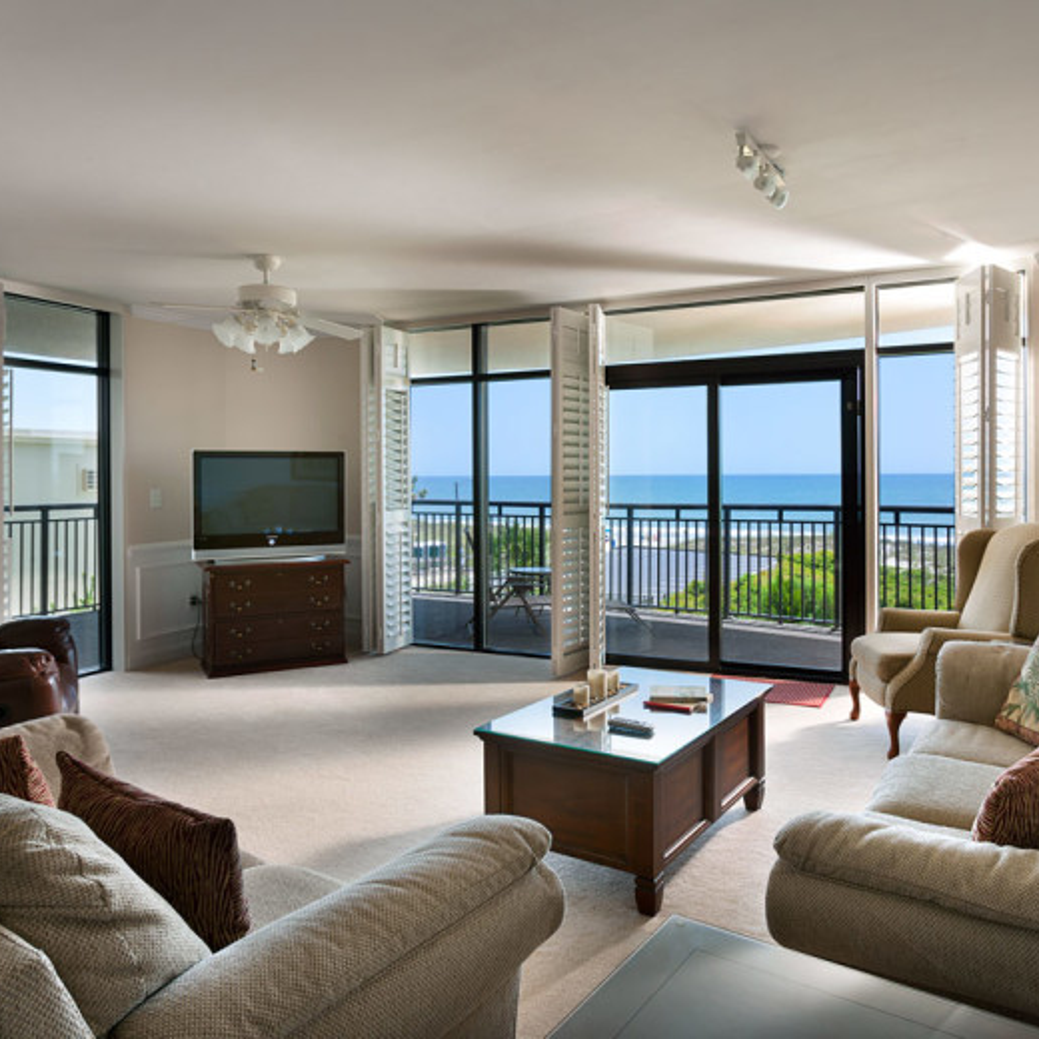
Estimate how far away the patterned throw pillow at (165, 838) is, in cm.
128.2
